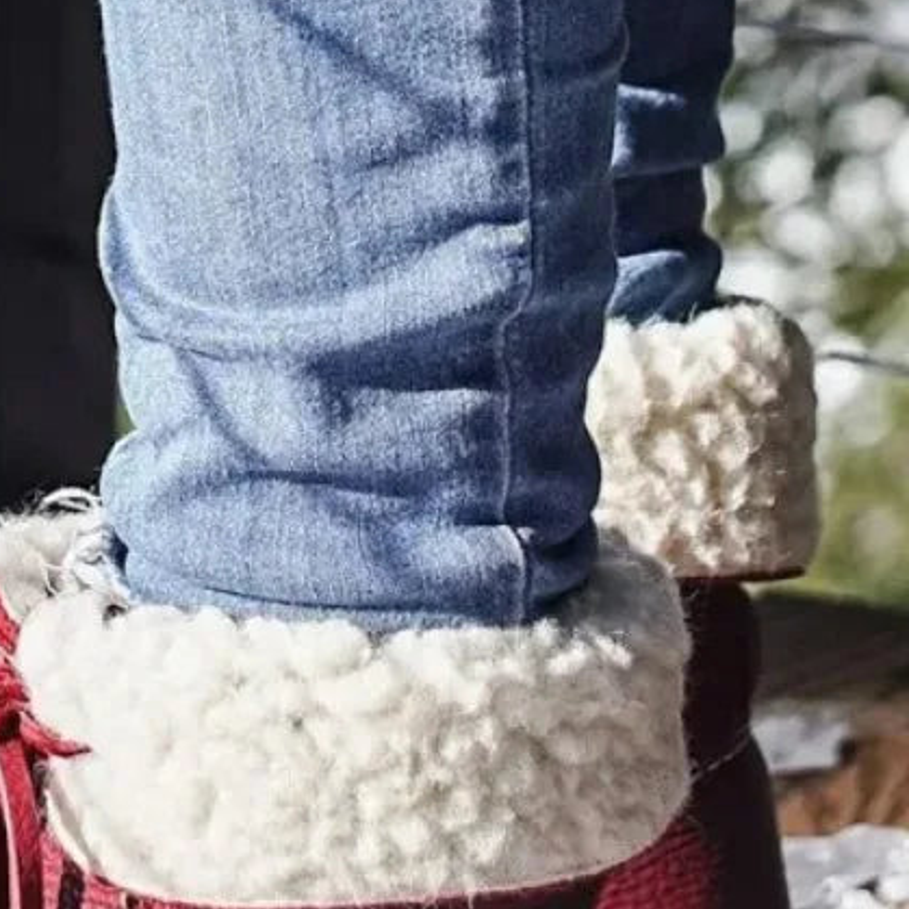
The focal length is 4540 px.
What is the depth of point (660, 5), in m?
1.072
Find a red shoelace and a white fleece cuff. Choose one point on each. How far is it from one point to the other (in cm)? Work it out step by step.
Red shoelace: pixel (7, 849), depth: about 93.5 cm
White fleece cuff: pixel (346, 738), depth: about 88.7 cm
Difference across the image: about 7.1 cm
Depth difference = 93.5 - 88.7 = 4.8 cm
Total distance = sqrt(difference across the image^2 + depth difference^2) = sqrt(7.1^2 + 4.8^2) = 8.6 cm
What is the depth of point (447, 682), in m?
0.888
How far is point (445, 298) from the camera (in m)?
0.862
